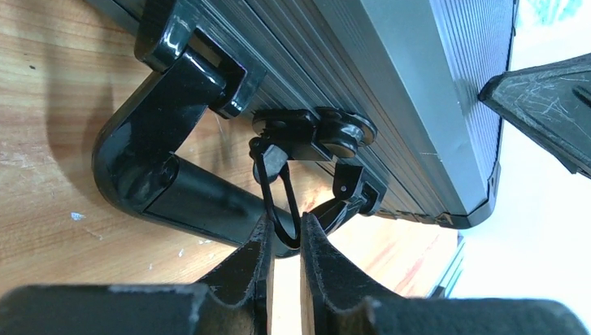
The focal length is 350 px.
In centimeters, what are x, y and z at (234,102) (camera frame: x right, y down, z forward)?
(-1.9, -2.0, 11.0)

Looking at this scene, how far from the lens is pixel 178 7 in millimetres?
90

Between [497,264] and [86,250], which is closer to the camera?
[86,250]

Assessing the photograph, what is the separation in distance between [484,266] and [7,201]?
0.811m

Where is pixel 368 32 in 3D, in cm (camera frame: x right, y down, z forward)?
(1.8, -3.4, 8.9)

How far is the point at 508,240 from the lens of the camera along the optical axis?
69.2 centimetres

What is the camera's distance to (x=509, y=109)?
0.163 m

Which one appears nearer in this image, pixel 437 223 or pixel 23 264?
pixel 23 264

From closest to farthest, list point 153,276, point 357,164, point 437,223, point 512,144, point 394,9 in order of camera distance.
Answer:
point 394,9 → point 153,276 → point 357,164 → point 437,223 → point 512,144

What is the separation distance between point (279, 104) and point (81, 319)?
0.114 m

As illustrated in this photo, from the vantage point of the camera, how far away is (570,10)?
1.416 ft

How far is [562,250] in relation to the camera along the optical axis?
2.108ft

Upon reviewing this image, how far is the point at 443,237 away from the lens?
56.9 centimetres

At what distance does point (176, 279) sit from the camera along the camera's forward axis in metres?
0.150

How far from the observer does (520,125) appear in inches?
6.69

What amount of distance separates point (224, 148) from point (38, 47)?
3.23 inches

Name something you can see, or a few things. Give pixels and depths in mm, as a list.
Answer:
- handle (144, 177): 113 mm

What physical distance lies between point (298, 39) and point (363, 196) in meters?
0.116
